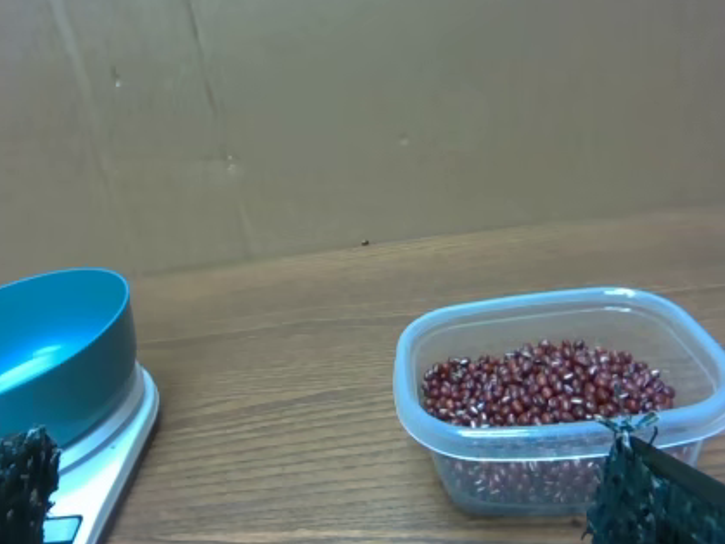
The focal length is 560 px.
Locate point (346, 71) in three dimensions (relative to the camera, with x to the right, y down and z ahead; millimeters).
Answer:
(-16, -201, 559)

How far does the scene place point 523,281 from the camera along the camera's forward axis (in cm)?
51.0

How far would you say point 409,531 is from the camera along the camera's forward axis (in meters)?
0.301

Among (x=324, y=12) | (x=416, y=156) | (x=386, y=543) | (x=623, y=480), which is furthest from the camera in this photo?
(x=416, y=156)

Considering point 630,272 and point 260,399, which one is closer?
point 260,399

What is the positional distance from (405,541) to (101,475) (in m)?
0.188

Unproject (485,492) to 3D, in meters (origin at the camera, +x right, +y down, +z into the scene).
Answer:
(0.060, 0.108, 0.282)

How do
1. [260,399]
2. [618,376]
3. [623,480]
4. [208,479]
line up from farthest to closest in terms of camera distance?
[260,399]
[208,479]
[618,376]
[623,480]

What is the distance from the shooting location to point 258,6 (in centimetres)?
53.5

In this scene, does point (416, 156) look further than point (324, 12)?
Yes

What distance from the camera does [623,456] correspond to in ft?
0.307

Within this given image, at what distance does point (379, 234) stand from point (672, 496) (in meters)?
0.558

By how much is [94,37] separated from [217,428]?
16.59 inches

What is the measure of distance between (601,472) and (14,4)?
649mm

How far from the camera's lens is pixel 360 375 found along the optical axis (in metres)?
0.427

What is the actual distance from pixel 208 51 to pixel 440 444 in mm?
463

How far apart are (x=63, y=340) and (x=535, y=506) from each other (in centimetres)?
35.9

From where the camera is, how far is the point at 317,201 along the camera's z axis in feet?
2.033

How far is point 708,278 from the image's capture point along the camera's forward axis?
46.9 centimetres

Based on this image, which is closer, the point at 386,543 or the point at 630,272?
the point at 386,543

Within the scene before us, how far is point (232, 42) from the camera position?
0.551 m

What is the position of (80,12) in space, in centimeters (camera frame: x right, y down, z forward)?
(-28.5, -26.1, 54.2)

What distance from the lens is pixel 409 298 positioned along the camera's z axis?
51.7 cm
